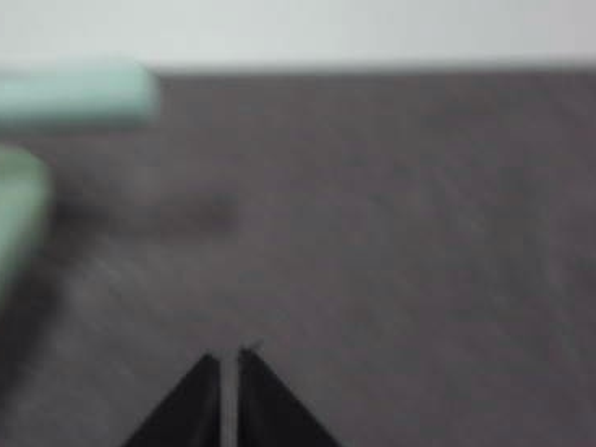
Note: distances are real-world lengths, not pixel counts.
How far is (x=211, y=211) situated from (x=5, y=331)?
0.513 feet

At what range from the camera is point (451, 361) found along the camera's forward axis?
345mm

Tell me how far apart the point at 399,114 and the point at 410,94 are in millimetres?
51

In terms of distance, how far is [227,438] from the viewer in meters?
0.297

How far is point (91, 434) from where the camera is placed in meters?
0.294

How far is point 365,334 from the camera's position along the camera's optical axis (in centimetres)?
36.0

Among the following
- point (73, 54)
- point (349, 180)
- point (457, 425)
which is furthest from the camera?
point (73, 54)

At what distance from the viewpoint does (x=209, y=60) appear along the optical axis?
71.4 centimetres

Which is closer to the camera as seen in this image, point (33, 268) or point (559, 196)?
point (33, 268)

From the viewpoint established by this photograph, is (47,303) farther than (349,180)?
No

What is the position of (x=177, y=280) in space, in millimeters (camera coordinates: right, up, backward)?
(-66, -31, -393)

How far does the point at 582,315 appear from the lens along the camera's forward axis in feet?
1.250

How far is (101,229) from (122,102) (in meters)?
0.134

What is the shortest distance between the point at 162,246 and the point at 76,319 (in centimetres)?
7.9

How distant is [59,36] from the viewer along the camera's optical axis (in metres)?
0.697

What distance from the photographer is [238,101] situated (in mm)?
643

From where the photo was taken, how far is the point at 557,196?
0.492 metres

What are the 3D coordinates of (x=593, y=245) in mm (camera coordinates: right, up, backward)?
(168, -12, -439)

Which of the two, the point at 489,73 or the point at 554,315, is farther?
the point at 489,73

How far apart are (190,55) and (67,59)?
12.4 cm

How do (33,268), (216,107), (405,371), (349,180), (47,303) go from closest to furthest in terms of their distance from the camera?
(405,371), (47,303), (33,268), (349,180), (216,107)

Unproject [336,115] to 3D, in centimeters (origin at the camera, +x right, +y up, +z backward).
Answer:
(3.2, 9.0, -61.5)

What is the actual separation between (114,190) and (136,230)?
2.31 inches
